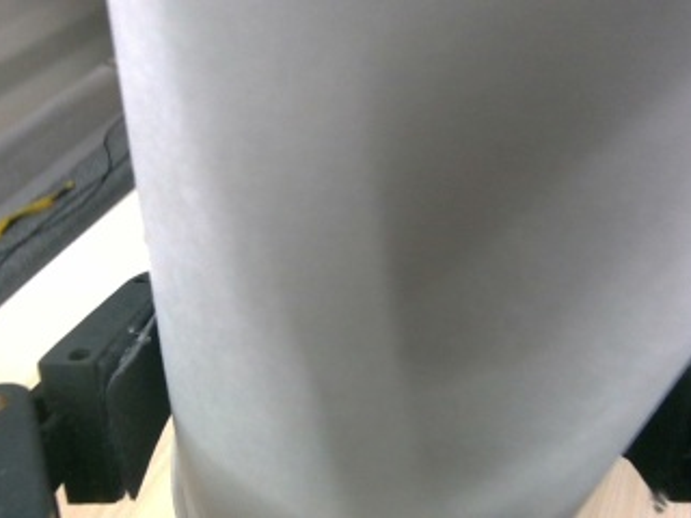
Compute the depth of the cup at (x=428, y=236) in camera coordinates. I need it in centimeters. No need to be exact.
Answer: approx. 4 cm
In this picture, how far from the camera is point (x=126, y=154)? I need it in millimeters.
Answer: approx. 1684 mm
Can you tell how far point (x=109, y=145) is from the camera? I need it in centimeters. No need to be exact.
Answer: approx. 172 cm
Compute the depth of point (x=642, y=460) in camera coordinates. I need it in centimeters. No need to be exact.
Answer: approx. 8 cm
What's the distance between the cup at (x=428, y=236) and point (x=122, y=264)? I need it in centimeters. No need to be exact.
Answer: approx. 51 cm
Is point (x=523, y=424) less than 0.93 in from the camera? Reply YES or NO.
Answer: NO
